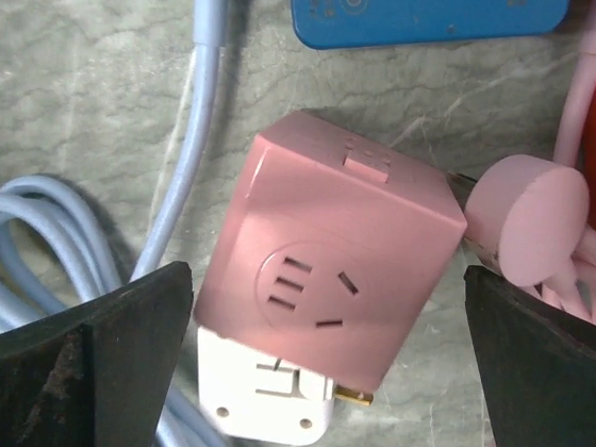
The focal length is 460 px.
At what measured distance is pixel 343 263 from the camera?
0.392ft

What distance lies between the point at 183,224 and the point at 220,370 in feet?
0.204

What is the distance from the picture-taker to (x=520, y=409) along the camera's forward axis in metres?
0.096

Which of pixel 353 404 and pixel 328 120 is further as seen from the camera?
pixel 353 404

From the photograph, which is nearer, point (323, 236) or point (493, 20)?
point (493, 20)

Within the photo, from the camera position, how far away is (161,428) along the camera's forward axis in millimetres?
193

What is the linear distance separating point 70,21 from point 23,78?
0.097ft

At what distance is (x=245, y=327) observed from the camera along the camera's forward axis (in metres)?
0.129

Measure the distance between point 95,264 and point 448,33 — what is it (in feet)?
0.512

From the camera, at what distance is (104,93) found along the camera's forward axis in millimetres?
178

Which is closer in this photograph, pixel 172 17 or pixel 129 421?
pixel 129 421

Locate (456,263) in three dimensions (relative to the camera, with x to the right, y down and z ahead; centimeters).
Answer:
(6.2, 1.6, 17.7)

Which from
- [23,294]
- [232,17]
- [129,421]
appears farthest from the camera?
[23,294]

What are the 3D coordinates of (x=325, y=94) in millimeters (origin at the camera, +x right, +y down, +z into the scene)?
(10, -46, 164)

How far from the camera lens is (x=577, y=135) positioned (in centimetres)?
13.8

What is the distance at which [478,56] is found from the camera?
0.150 metres

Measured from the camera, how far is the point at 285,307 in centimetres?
12.6

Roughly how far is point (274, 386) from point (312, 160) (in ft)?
0.379

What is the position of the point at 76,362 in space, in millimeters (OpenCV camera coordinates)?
(-41, 26, 90)

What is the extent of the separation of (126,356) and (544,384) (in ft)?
0.292

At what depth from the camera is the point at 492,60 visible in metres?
0.150

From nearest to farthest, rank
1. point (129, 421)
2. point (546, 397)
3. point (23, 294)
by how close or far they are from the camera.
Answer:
point (546, 397) → point (129, 421) → point (23, 294)
